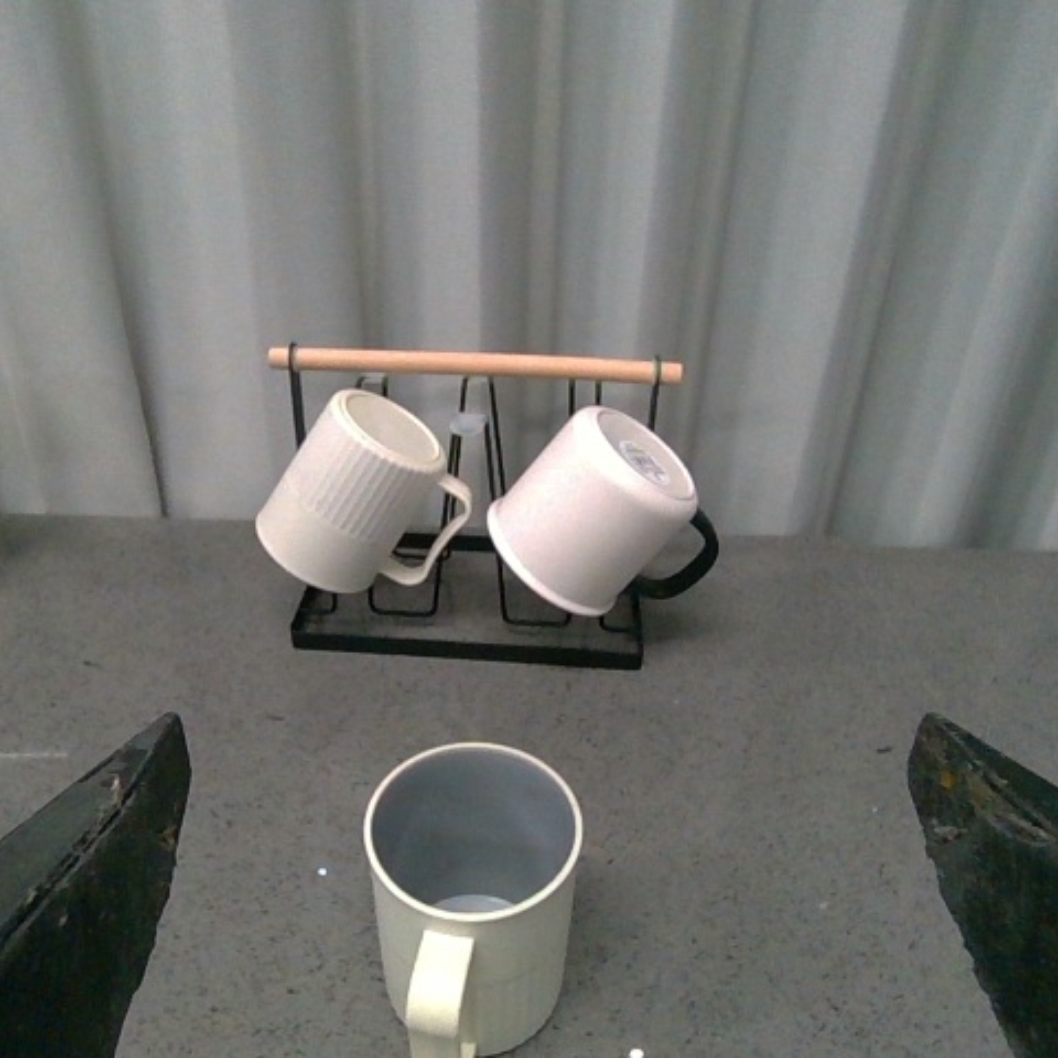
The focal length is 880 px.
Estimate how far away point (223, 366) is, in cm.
65.5
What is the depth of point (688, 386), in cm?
67.5
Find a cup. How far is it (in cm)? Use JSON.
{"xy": [477, 882], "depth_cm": 40.5}
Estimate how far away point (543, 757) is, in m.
0.49
